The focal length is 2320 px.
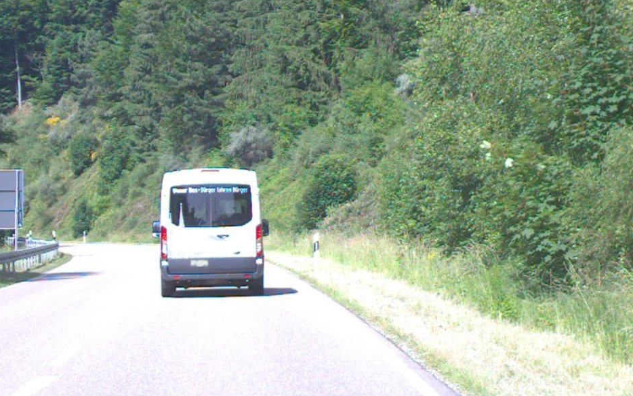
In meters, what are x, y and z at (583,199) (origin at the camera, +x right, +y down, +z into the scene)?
(4.12, 0.02, 35.93)

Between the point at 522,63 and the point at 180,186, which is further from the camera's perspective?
the point at 180,186

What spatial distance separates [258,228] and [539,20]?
7759mm

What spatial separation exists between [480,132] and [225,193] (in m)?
6.40

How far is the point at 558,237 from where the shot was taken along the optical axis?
34918mm

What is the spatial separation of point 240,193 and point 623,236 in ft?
44.4

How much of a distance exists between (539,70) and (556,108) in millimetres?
1692

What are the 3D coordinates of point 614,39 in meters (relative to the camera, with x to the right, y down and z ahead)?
(4.54, -2.39, 35.56)

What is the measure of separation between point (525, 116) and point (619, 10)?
2805 mm

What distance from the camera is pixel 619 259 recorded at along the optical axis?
111 feet

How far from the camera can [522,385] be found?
66.1 feet

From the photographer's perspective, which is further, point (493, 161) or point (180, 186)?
point (180, 186)

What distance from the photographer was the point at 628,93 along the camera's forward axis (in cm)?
3713

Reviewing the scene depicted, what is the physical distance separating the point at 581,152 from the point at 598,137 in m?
0.36

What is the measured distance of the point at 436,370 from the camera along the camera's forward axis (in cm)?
2263

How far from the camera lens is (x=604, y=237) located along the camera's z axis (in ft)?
112

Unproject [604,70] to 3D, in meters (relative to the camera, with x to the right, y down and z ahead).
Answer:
(4.33, -1.90, 34.98)

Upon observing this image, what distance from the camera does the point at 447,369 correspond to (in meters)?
23.2

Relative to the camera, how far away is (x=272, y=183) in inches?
1724

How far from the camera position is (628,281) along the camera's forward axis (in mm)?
27775
